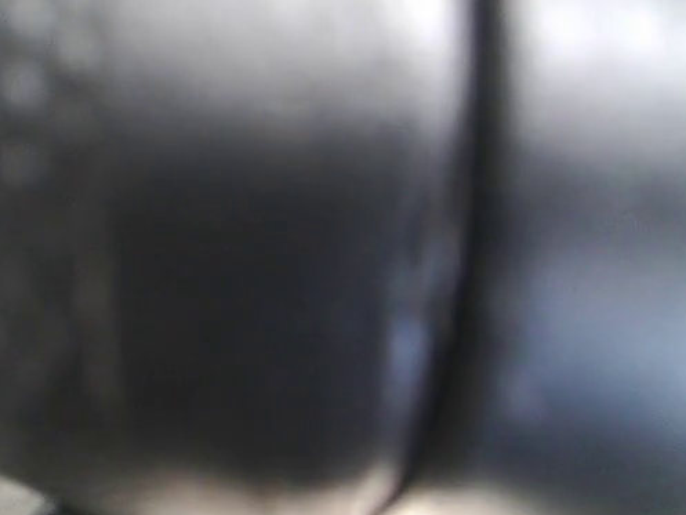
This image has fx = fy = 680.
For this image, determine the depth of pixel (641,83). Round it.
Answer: 5 cm.
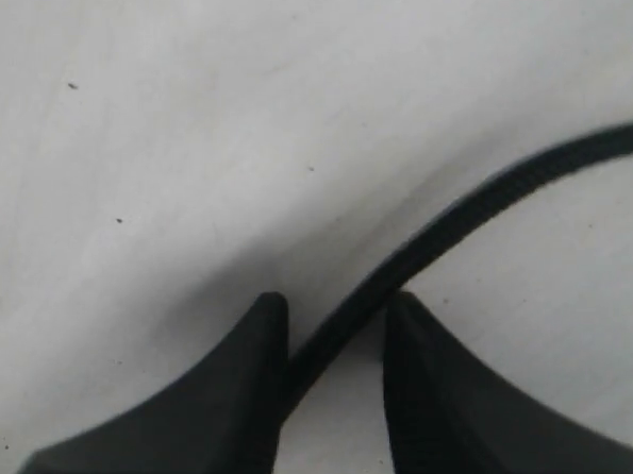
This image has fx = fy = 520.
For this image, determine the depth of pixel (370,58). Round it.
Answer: 11 cm.
